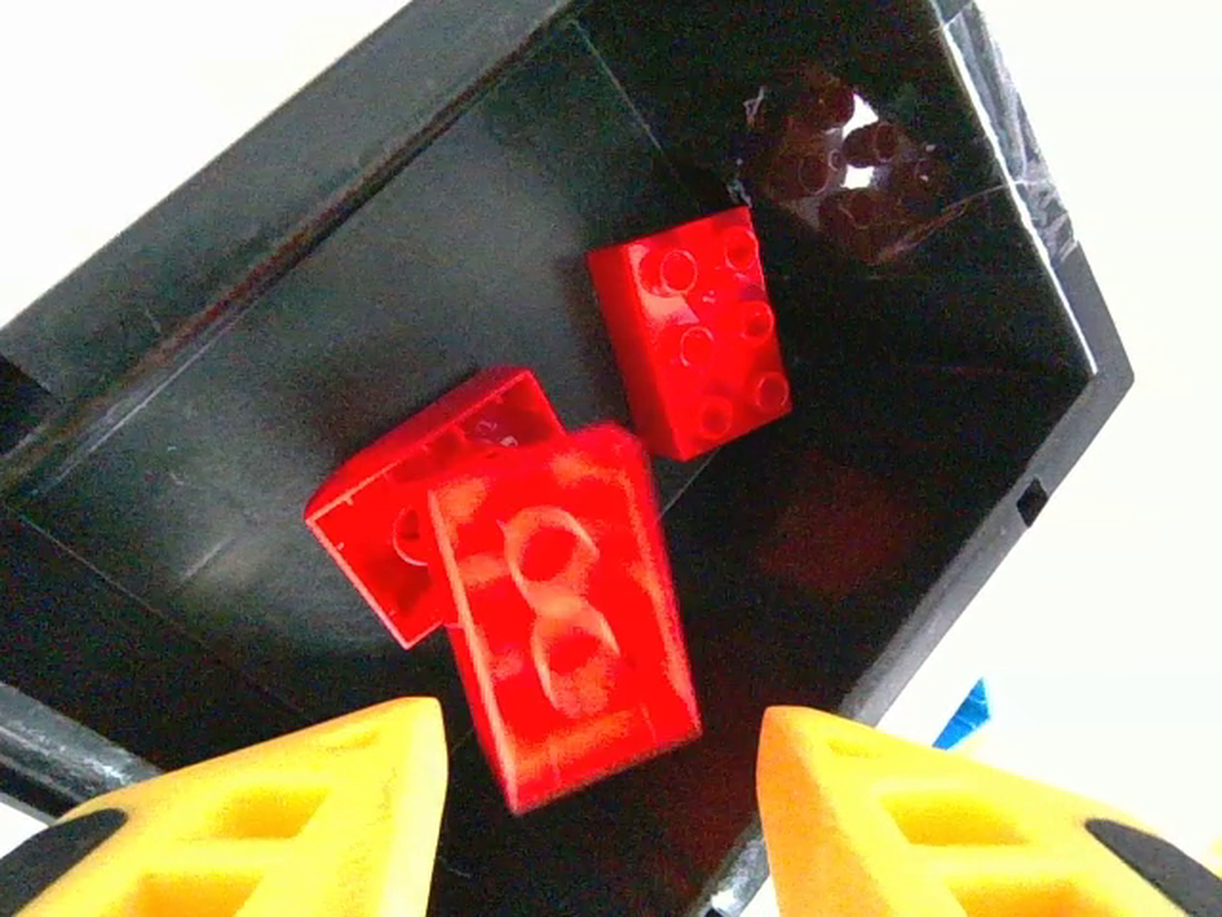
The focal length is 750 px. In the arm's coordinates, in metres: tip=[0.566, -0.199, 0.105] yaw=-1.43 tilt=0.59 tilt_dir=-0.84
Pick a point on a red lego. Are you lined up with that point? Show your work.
Red lego: pixel (680, 291)
Spot straight below the gripper: (525, 667)
Error right in the image ≈ 0.048 m
Error up in the image ≈ 0.061 m
Image right, in the arm's axes = (cos(yaw), sin(yaw)) = (cos(-1.43), sin(-1.43)) = (0.140, -0.990)
Image up, in the arm's axes = (-sin(yaw), cos(yaw)) = (0.990, 0.140)
Move = error right × image right + error up × image up = 0.048 × (0.140, -0.990) + 0.061 × (0.990, 0.140) = (0.067, -0.039) m
New position = tip + move = (0.566, -0.199) + (0.067, -0.039) = (0.633, -0.238) m
Distance to move = √(0.067² + (-0.039)²) = 0.078 m
Lined up (within 0.02 m)? 0.078 ≥ 0.02, so no
